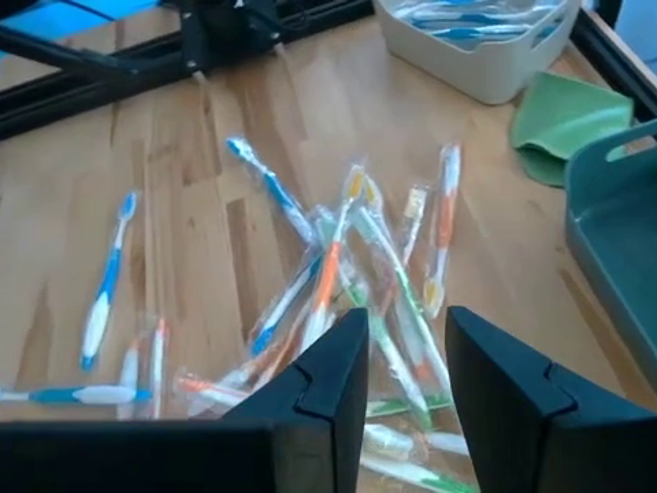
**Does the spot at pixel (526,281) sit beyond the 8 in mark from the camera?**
Yes.

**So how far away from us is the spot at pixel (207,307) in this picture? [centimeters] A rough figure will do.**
41

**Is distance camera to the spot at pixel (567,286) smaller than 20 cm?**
No.

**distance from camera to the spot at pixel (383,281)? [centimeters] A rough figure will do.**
36

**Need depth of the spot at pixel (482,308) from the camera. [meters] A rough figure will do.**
0.34

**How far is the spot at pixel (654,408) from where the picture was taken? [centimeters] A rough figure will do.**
28

